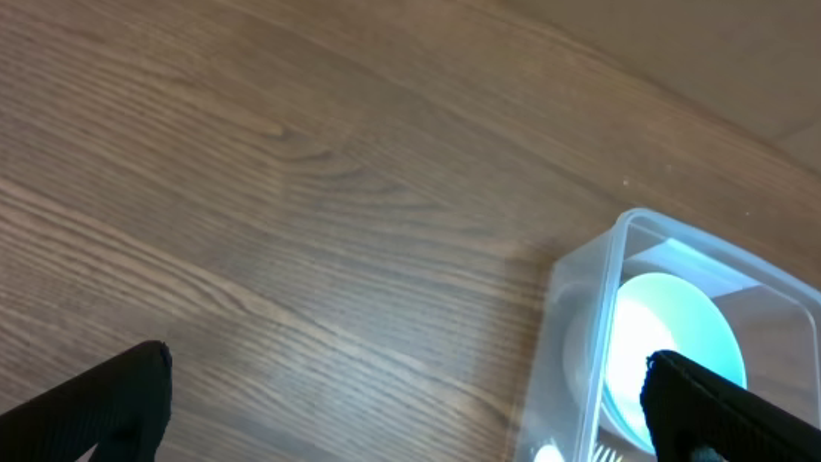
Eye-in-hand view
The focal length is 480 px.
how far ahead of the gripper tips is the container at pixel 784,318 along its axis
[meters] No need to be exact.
0.21 m
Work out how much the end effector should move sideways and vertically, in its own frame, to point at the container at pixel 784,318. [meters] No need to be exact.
0.28 m right, 0.17 m down
